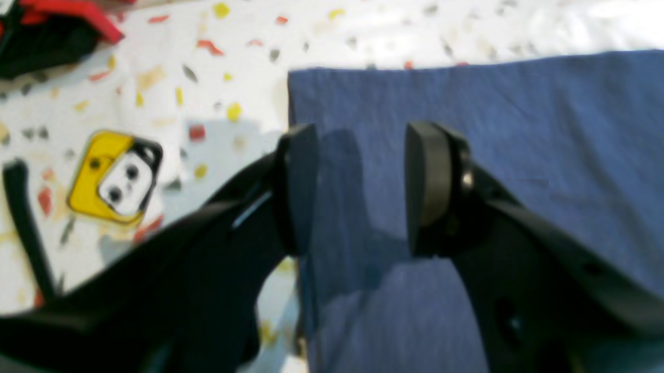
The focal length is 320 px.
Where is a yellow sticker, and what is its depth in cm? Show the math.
Position in the image: (114, 180)
Edge pixels: (102, 220), (127, 134)
Size in the image = sqrt((127 - 102)^2 + (220 - 134)^2) = 90 px
Real size: about 5.3 cm
Depth = focal length * real size / size in the image = 320 * 5.3 / 90 = 18.8 cm
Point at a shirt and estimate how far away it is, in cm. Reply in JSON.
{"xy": [542, 130], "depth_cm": 20.9}
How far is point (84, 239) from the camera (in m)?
0.178
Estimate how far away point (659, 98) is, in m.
0.217
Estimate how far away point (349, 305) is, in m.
0.178
